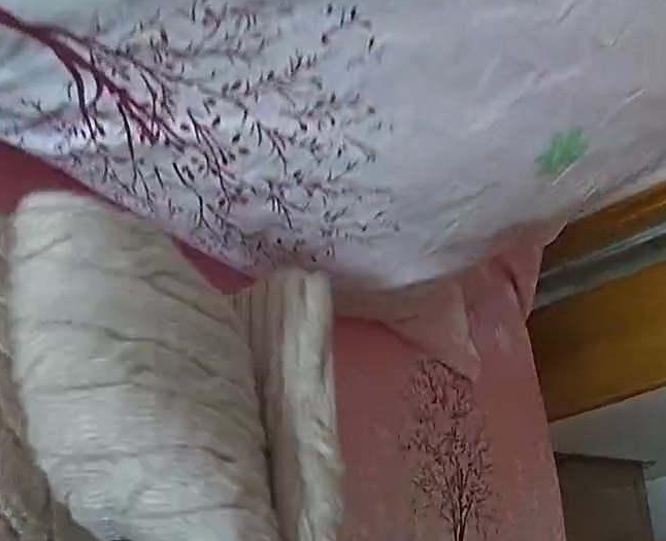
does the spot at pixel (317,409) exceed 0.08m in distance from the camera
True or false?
True.
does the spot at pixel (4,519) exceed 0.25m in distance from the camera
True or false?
False.
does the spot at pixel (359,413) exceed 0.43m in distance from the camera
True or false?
False.
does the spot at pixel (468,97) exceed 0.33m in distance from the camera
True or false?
False.
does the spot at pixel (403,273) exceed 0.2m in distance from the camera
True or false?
True.
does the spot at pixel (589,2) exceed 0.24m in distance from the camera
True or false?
False.
